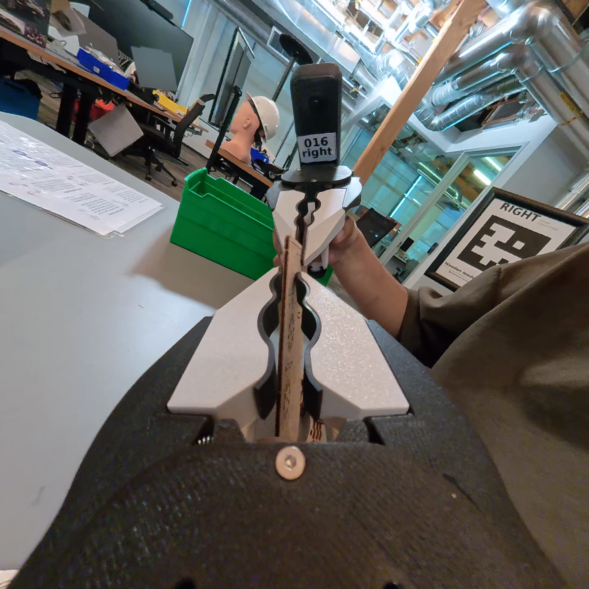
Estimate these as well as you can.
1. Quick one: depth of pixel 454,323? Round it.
0.36 meters.
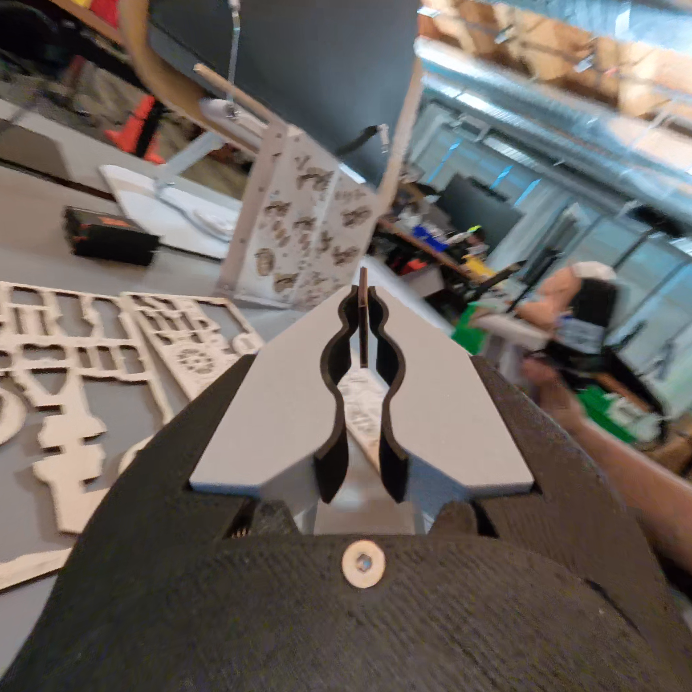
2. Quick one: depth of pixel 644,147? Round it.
3.62 meters.
